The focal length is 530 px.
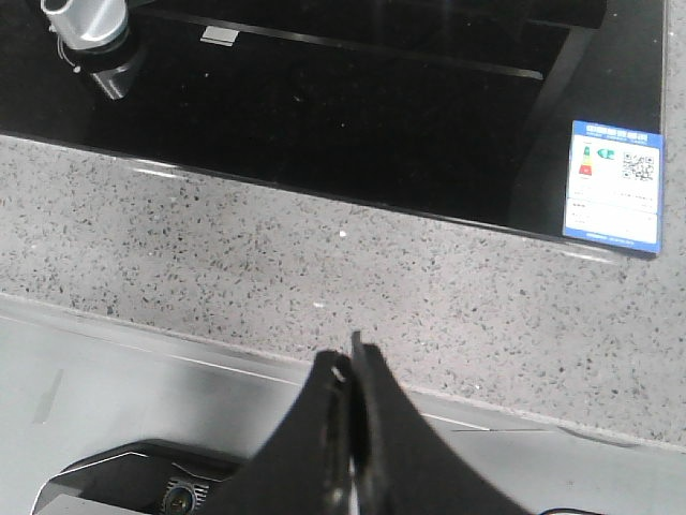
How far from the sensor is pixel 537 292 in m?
0.255

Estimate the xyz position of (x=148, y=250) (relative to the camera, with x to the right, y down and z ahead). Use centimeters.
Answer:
(-9.6, 0.3, 26.6)

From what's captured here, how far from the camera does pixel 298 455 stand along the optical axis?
7.5 cm

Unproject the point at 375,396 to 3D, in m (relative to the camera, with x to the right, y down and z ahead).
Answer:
(0.006, 0.026, 0.090)

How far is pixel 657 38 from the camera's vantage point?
0.298 meters

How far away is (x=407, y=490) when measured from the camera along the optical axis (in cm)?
6.5

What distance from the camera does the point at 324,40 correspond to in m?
0.303

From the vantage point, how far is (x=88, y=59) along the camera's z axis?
29.9 centimetres

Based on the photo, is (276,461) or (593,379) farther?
(593,379)

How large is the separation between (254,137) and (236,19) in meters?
0.080

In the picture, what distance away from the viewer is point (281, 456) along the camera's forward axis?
74 mm

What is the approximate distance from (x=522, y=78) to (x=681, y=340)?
0.154 m

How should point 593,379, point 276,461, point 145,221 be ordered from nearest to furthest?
point 276,461, point 593,379, point 145,221

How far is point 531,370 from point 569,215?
0.079 meters

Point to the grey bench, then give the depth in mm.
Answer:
(323, 269), 262 mm

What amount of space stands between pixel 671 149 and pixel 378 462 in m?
0.283

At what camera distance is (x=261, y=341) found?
0.823ft

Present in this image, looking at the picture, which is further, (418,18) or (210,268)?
(418,18)
